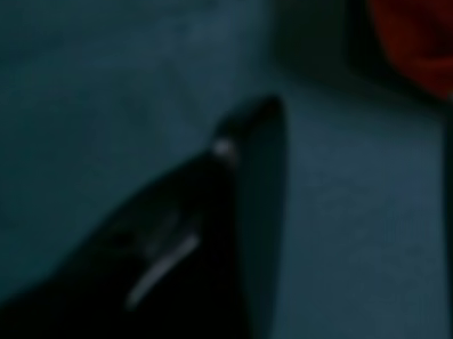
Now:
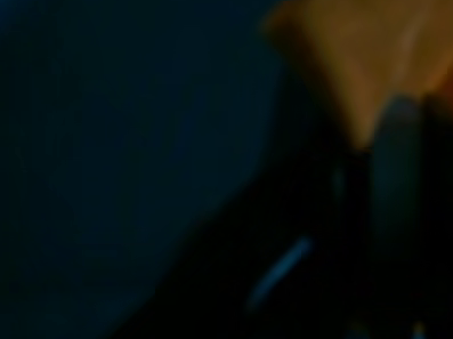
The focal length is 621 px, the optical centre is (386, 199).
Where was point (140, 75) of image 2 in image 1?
out of view
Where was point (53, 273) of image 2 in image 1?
out of view
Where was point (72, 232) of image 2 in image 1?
out of view
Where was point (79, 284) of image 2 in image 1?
out of view
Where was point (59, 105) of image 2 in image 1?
out of view
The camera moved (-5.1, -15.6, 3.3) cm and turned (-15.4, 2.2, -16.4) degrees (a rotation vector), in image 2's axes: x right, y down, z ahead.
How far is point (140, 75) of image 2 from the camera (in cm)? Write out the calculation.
In image 1: out of view, so can't triangulate
Estimated depth: about 14.6 cm
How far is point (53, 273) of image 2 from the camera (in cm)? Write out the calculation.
In image 1: out of view, so can't triangulate
Estimated depth: about 14.7 cm
